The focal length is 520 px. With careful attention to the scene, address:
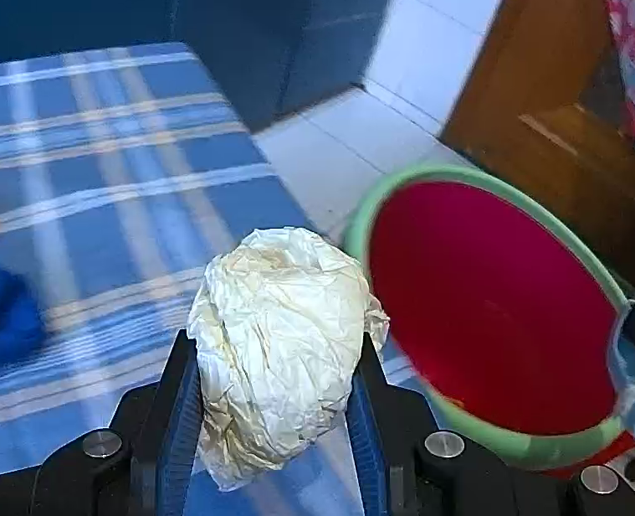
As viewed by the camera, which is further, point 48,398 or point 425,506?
point 48,398

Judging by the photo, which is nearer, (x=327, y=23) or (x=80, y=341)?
(x=80, y=341)

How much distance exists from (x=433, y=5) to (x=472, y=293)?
3.477 ft

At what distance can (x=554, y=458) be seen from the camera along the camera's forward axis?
0.26 meters

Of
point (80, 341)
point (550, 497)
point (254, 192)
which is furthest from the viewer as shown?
point (254, 192)

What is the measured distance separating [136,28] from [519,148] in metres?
1.02

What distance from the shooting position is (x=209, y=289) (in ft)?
0.37

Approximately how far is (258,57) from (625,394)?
3.259ft

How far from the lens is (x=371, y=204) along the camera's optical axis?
1.132 ft

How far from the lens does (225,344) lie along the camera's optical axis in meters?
0.11

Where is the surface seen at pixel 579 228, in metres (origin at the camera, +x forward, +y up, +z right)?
(1.287, 0.068, 0.721)

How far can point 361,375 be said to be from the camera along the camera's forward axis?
10.2 centimetres

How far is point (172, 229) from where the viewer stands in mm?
272

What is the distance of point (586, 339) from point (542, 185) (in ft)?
3.36

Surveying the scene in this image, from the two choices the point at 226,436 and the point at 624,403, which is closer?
the point at 226,436

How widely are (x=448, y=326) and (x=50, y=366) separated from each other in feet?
1.31

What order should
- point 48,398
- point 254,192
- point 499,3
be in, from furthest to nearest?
point 499,3 → point 254,192 → point 48,398

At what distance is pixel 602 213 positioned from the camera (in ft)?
4.01

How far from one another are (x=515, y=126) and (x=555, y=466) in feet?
3.87

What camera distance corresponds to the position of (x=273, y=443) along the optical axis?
4.04 inches

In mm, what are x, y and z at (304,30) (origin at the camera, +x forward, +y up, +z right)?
(1095, 515, -23)

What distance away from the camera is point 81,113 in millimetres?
316

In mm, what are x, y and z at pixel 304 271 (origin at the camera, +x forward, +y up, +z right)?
(117, -3, -3)
